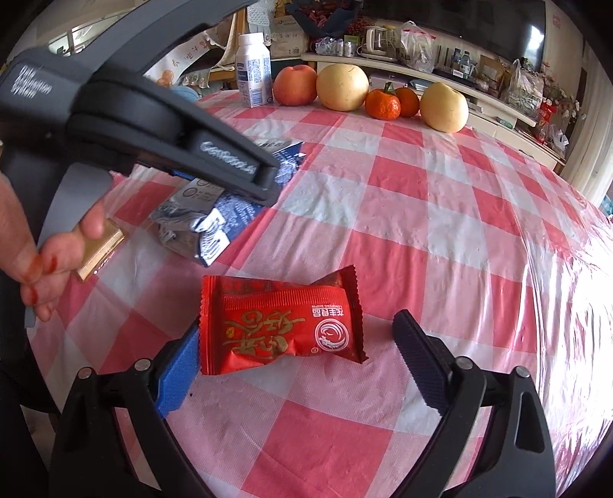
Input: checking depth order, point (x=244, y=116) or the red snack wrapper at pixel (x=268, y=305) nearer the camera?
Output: The red snack wrapper at pixel (x=268, y=305)
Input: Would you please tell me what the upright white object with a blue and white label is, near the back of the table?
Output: It is a small bottle with a white cap.
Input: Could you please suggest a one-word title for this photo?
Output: Tabletop
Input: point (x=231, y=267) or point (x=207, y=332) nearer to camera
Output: Point (x=207, y=332)
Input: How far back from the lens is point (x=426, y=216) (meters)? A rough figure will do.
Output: 0.17 metres
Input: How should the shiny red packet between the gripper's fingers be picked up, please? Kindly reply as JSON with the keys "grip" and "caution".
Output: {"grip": "close the fingers gently on its two sides", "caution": "avoid squeezing hard, as the contents could be crushed"}
